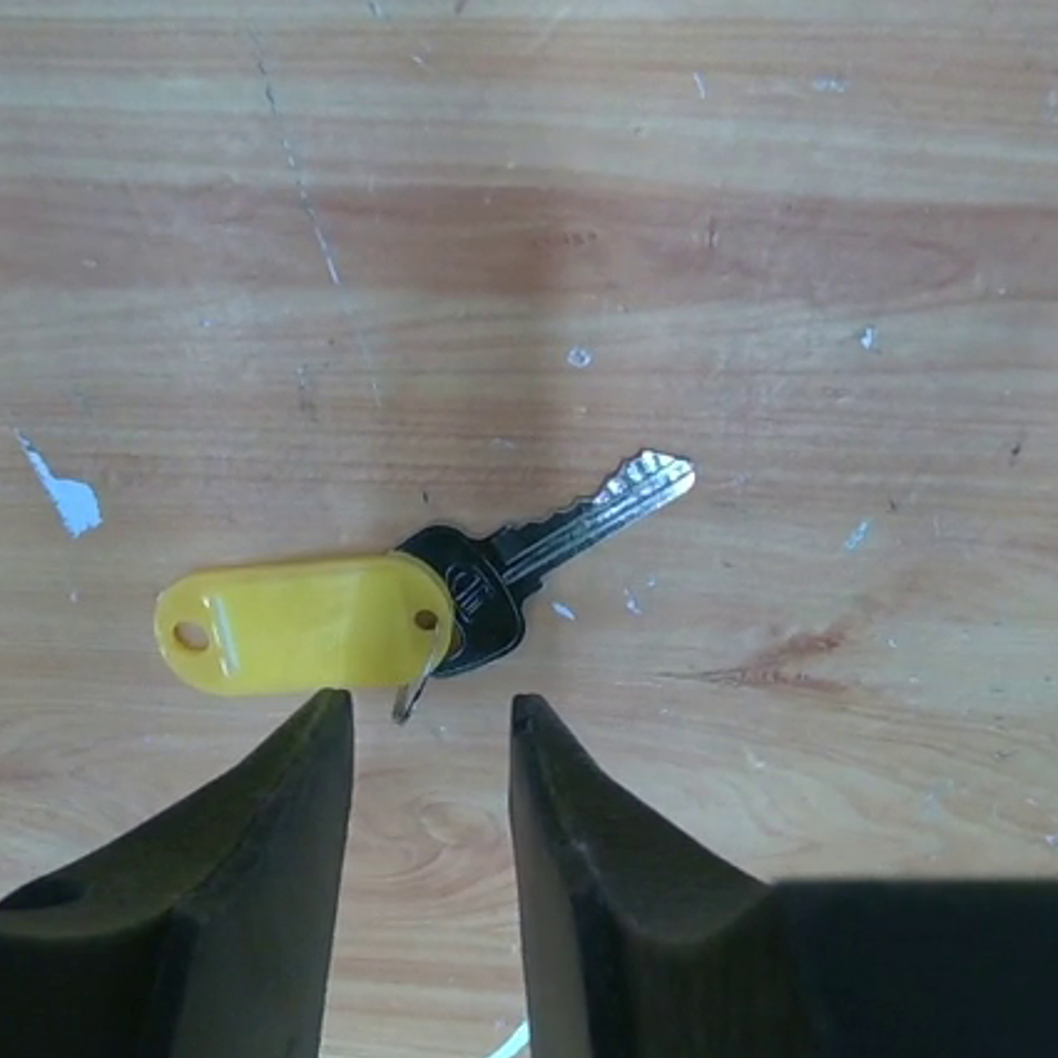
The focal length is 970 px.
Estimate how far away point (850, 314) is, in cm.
13.2
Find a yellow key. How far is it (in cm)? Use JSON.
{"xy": [354, 621], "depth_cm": 15.4}
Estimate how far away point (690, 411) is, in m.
0.139
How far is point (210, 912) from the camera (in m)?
0.069
